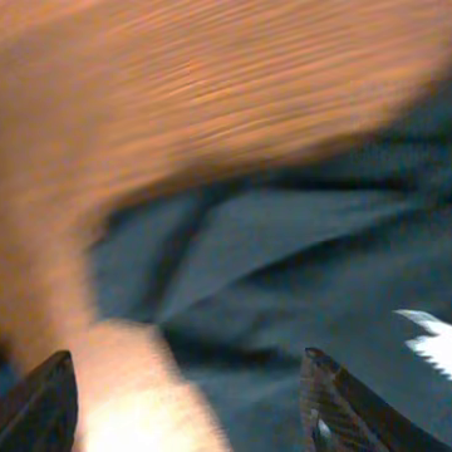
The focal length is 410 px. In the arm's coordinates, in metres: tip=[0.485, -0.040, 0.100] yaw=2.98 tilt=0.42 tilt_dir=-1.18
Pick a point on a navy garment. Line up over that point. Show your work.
Navy garment: at (271, 264)
Going straight down, the gripper lands at: (239, 274)
Error right in the image ≈ 0.015 m
Error up in the image ≈ 0.007 m
Image right, in the arm's axes = (cos(yaw), sin(yaw)) = (cos(2.98), sin(2.98)) = (-0.987, 0.161)
Image up, in the arm's axes = (-sin(yaw), cos(yaw)) = (-0.161, -0.987)
Move = error right × image right + error up × image up = 0.015 × (-0.987, 0.161) + 0.007 × (-0.161, -0.987) = (-0.016, -0.004) m
Goal = tip + move = (0.485, -0.040) + (-0.016, -0.004) = (0.469, -0.044) m
Distance to move = √((-0.016)² + (-0.004)²) = 0.016 m
Lined up already (within 0.02 m)? 0.016 < 0.02, so yes
